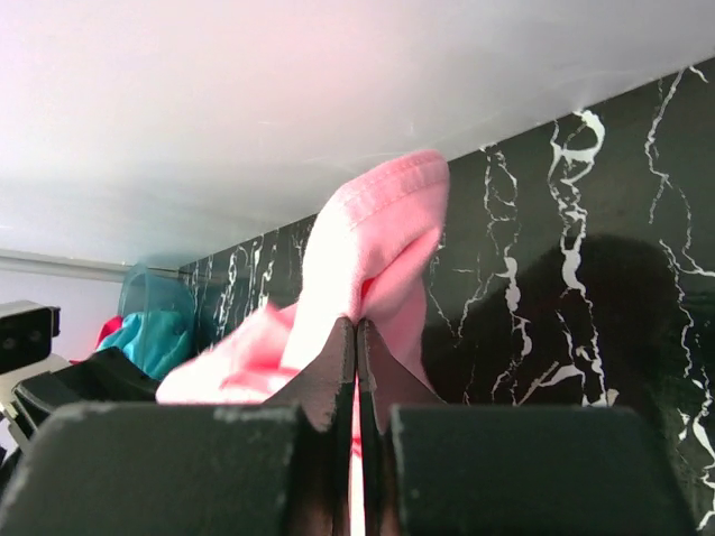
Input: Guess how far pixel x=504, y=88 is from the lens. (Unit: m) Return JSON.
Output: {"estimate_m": 0.202}
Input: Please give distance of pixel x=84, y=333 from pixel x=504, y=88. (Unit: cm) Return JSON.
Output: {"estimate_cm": 78.8}
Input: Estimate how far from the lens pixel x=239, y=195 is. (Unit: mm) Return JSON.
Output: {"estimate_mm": 369}
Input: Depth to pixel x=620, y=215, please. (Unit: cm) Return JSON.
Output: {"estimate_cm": 19.1}
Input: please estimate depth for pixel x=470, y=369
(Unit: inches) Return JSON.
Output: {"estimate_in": 9.6}
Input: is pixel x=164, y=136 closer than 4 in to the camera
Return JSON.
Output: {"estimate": false}
